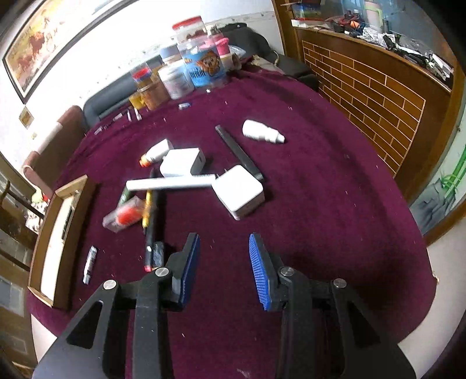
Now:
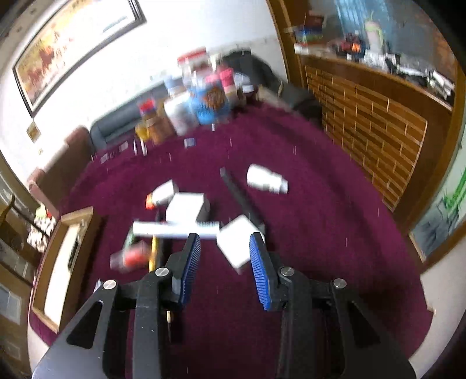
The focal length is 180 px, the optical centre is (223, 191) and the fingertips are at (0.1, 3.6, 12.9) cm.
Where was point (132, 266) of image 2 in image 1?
[126, 223]
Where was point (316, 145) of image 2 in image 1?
[312, 104]
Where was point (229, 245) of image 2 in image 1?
[225, 192]
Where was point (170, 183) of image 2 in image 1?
[164, 142]
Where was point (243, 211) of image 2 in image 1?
[239, 162]
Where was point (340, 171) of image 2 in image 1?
[337, 128]
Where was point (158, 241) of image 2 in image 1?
[152, 195]
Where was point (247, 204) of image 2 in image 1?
[243, 155]
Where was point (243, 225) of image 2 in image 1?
[239, 172]
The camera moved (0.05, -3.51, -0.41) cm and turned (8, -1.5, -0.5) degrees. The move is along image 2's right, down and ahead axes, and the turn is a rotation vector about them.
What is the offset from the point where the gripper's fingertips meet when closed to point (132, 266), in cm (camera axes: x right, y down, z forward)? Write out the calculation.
Match in image 1: (126, 223)
Lens distortion: too large to triangulate
Depth ~ 24.1 cm
Right of the camera ~ -14.5 cm
Down from the camera ~ 12.0 cm
Offset = (right, down, depth) - fingertips = (-14.5, 12.0, 24.1) - (0.1, 3.6, 12.9) = (-14.6, 8.4, 11.2) cm
Is that point where the fingertips would close? no
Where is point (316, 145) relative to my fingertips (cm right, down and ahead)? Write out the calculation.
Match in image 1: (312, 104)
Lens distortion: too large to triangulate
Depth ~ 29.2 cm
Right of the camera ~ 17.0 cm
Down from the camera ~ -8.4 cm
Offset = (right, down, depth) - fingertips = (17.0, -8.4, 29.2) - (0.1, 3.6, 12.9) = (16.9, -12.0, 16.3) cm
Is that point where the fingertips would close? no
